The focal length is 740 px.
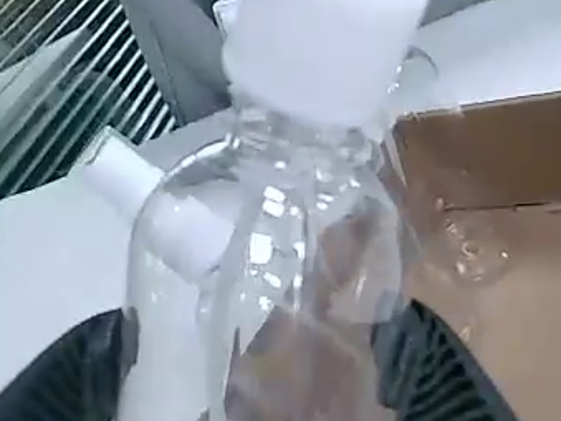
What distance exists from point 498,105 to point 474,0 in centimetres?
18.5

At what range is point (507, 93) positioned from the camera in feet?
1.27

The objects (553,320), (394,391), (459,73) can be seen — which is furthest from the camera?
(459,73)

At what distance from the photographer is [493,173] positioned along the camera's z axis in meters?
0.29

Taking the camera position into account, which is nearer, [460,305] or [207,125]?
[460,305]

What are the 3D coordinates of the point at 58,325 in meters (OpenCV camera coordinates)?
(-0.136, 0.071, 0.454)

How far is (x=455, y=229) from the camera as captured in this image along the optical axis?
0.30m

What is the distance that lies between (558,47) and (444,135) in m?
0.15

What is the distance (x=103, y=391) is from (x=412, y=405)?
48 mm

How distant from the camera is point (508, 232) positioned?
29.8 centimetres

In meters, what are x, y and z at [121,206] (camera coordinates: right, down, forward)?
(-0.038, -0.001, 0.176)

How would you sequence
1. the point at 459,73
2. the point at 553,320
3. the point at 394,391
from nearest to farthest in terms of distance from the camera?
the point at 394,391 → the point at 553,320 → the point at 459,73

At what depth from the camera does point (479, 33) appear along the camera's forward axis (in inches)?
17.76

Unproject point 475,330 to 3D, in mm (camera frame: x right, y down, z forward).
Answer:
(72, 44, 277)

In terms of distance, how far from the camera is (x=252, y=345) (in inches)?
4.64

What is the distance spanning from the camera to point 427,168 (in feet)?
0.97

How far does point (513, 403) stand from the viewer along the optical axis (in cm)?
24.7

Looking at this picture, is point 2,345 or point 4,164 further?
point 4,164

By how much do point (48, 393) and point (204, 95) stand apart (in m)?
0.46

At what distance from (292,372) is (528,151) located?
0.613 ft

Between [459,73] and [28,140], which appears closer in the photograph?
[459,73]

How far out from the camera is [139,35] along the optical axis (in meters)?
0.53

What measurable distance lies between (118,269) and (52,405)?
373 millimetres
